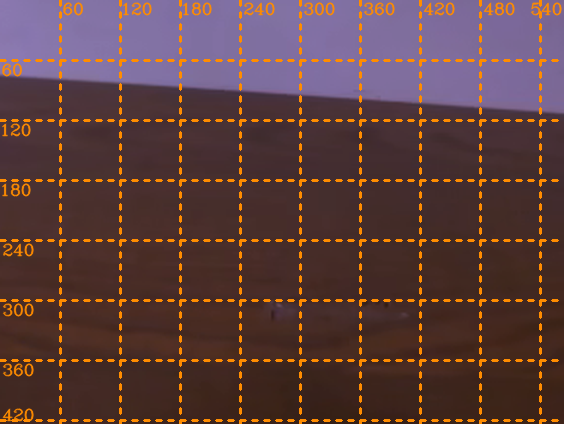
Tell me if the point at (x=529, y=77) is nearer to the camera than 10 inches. no
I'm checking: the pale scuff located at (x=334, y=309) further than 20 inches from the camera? no
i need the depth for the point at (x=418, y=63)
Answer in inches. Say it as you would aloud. twenty-four inches
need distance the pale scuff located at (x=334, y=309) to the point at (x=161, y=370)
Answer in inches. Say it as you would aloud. four inches
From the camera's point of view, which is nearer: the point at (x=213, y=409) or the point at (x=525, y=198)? the point at (x=213, y=409)
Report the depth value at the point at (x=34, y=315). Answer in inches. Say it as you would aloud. thirteen inches
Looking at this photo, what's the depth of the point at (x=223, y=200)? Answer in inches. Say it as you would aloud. eighteen inches
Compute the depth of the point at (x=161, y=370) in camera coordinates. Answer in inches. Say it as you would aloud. twelve inches
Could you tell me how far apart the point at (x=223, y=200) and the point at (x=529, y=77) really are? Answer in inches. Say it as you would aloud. fourteen inches
